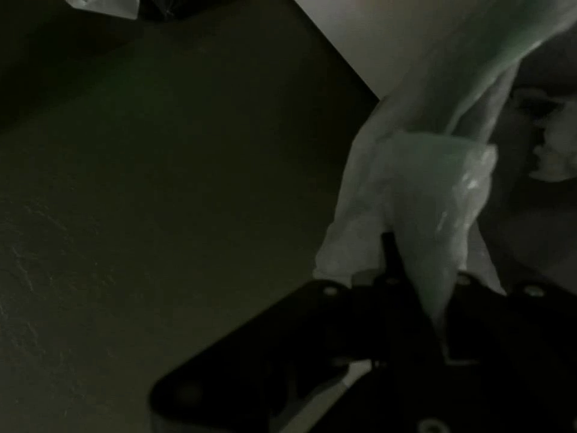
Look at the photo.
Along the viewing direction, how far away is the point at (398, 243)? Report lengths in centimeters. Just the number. 14.1
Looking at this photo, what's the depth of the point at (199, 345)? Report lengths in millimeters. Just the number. 490
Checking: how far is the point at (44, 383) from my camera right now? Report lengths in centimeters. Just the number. 45.6
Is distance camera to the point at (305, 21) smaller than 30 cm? No
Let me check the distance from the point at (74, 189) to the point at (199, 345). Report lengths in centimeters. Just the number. 20.9
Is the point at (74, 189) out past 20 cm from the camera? Yes
